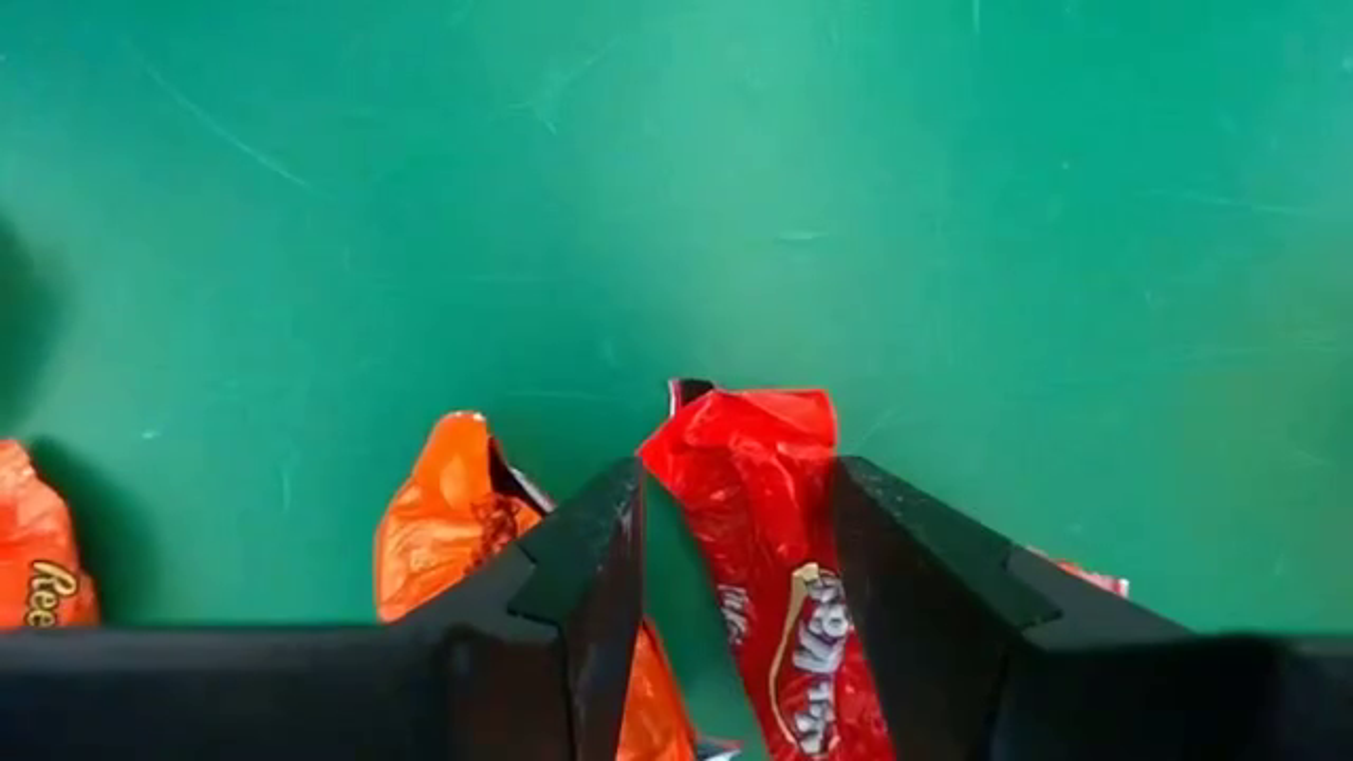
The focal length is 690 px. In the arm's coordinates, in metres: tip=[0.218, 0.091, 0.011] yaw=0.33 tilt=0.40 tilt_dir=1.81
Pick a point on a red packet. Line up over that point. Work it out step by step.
Red packet: pixel (740, 455)
Going straight down, the gripper lands at: (740, 493)
Gap right in the image ≈ 0.000 m
Gap up in the image ≈ 0.006 m
Image right, in the arm's axes = (cos(yaw), sin(yaw)) = (cos(0.33), sin(0.33)) = (0.946, 0.324)
Image up, in the arm's axes = (-sin(yaw), cos(yaw)) = (-0.324, 0.946)
Move = gap right × image right + gap up × image up = 0.000 × (0.946, 0.324) + 0.006 × (-0.324, 0.946) = (-0.002, 0.006) m
Goal = tip + move = (0.218, 0.091) + (-0.002, 0.006) = (0.216, 0.097) m
Distance to move = √((-0.002)² + 0.006²) = 0.006 m
Lined up before moving (within 0.02 m)? 0.006 < 0.02, so yes
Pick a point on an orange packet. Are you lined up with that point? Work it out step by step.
Orange packet: pixel (436, 540)
Going straight down, the gripper lands at: (740, 493)
Gap right in the image ≈ -0.048 m
Gap up in the image ≈ -0.007 m
Image right, in the arm's axes = (cos(yaw), sin(yaw)) = (cos(0.33), sin(0.33)) = (0.946, 0.324)
Image up, in the arm's axes = (-sin(yaw), cos(yaw)) = (-0.324, 0.946)
Move = gap right × image right + gap up × image up = -0.048 × (0.946, 0.324) + (-0.007) × (-0.324, 0.946) = (-0.043, -0.022) m
Goal = tip + move = (0.218, 0.091) + (-0.043, -0.022) = (0.175, 0.069) m
Distance to move = √((-0.043)² + (-0.022)²) = 0.048 m
Lined up (within 0.02 m)? 0.048 ≥ 0.02, so no
